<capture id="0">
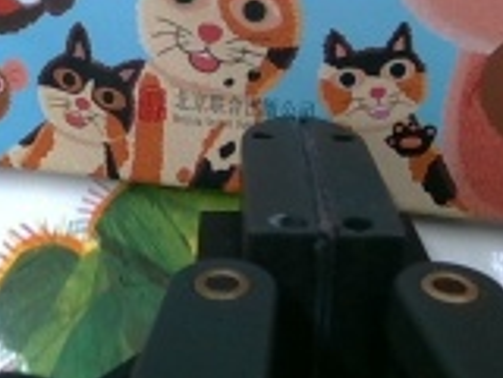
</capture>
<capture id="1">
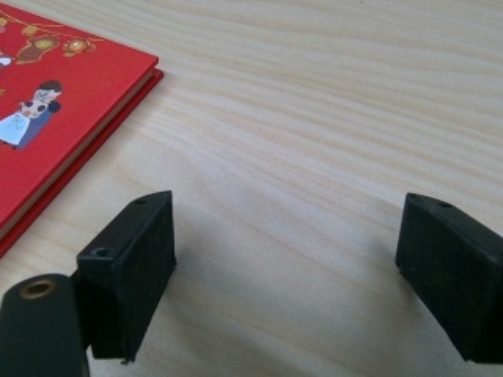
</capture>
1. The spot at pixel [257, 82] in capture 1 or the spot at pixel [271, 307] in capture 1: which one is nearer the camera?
The spot at pixel [271, 307] in capture 1
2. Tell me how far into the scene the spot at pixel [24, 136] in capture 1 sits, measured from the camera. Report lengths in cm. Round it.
Approx. 11 centimeters
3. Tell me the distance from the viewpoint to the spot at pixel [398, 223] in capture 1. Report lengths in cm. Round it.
Approx. 11 centimeters
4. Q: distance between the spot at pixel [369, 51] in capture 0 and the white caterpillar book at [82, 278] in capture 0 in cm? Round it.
Approx. 6 centimeters
